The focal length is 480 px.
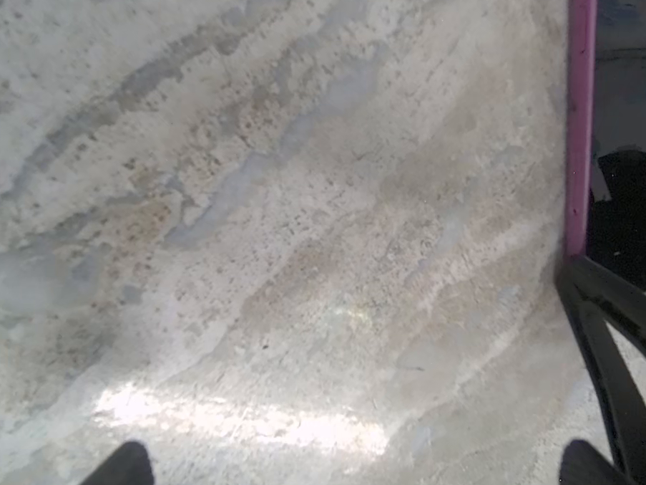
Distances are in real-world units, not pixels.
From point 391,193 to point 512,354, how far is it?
0.237 feet

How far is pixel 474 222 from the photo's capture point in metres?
0.138

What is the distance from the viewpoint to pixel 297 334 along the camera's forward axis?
0.429ft

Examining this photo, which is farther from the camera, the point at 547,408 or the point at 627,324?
the point at 547,408

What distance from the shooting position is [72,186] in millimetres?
103

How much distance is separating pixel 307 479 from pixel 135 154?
98 mm

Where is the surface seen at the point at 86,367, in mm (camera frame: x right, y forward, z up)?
(-53, 116, -26)

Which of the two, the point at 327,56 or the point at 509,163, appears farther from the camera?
the point at 509,163

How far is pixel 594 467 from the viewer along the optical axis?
0.275 feet

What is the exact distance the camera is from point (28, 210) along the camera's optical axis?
10.2 centimetres

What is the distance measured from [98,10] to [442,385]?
13.2 cm

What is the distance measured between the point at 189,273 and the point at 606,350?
4.74 inches

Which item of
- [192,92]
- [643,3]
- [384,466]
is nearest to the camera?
[192,92]

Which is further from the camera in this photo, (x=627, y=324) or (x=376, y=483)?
(x=376, y=483)

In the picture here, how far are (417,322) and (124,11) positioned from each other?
0.344ft

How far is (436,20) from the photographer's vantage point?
0.380ft

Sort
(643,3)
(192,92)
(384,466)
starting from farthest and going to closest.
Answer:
(384,466)
(643,3)
(192,92)

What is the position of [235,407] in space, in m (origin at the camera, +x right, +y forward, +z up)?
(-0.022, 0.131, -0.039)

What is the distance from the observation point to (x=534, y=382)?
16.7cm

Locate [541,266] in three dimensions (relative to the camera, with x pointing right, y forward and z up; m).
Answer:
(0.071, 0.152, -0.007)

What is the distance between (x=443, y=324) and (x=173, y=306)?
78 millimetres

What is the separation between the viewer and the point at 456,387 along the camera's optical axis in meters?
0.155

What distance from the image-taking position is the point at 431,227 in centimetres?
13.4
